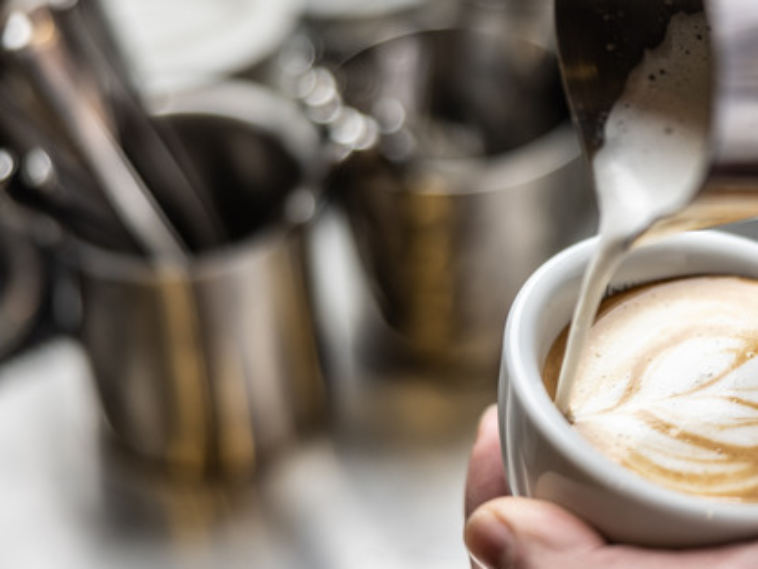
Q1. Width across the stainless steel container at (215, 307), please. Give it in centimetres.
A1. 8.3 cm

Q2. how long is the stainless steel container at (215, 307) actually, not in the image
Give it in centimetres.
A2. 12.9 cm

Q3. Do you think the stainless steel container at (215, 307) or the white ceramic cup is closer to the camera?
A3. the white ceramic cup

